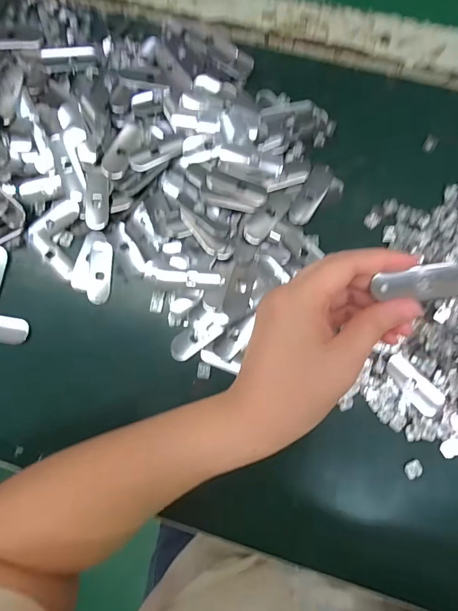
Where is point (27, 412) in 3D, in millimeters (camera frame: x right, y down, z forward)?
(-165, 88, 323)

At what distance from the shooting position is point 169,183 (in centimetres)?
32.2

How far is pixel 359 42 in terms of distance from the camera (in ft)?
1.090

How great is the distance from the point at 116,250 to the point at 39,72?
0.165 metres

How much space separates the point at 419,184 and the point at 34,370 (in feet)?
1.152

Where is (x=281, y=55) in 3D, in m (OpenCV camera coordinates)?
(0.046, -0.219, 0.344)

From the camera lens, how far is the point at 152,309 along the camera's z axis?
32.3cm

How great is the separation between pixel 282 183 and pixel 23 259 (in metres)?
0.227

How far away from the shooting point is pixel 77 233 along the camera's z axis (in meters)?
0.334

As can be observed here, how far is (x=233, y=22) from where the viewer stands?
0.343m

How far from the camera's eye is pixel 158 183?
32.6 centimetres

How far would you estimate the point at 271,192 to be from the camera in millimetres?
321

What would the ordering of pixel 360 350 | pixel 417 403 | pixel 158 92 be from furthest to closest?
pixel 158 92
pixel 417 403
pixel 360 350

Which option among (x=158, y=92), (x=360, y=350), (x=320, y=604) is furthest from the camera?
(x=158, y=92)

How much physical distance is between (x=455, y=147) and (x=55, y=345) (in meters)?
0.366

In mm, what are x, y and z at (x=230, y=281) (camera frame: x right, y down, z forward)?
(1, -19, 315)

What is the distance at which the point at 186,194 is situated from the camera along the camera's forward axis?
314mm

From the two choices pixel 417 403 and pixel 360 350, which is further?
pixel 417 403

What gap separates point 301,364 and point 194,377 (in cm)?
12.9

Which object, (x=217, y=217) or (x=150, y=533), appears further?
(x=150, y=533)

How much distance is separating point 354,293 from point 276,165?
14.3 centimetres

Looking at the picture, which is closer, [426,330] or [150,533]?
[426,330]

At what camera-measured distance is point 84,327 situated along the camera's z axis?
13.02 inches
